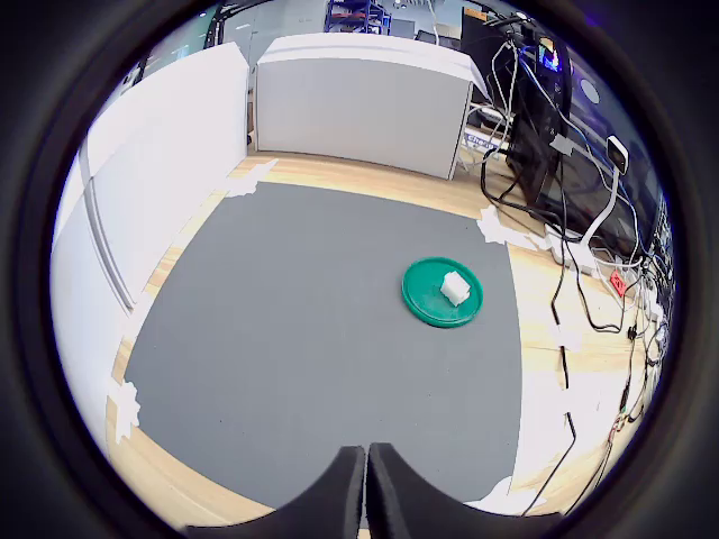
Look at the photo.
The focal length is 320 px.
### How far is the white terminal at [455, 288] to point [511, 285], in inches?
Around 3.6 in.

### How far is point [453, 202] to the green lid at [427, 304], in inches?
Around 7.8 in.

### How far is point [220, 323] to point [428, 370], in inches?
Around 7.6 in.

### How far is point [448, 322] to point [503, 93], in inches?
Around 17.8 in.

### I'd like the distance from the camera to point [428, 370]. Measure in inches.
Close to 10.2 in.

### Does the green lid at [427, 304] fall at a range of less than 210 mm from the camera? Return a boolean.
False

